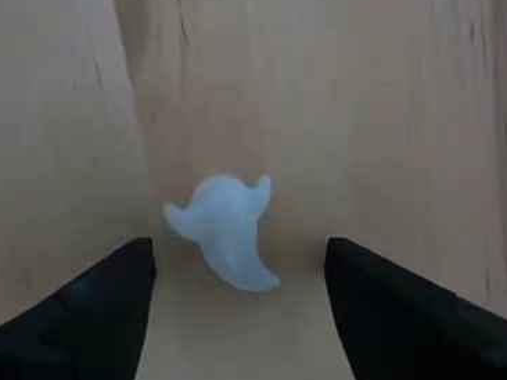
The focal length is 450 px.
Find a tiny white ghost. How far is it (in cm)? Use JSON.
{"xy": [225, 229], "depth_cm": 10.1}
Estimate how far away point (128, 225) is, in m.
0.10
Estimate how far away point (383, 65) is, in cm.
9.9
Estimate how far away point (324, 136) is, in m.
0.10
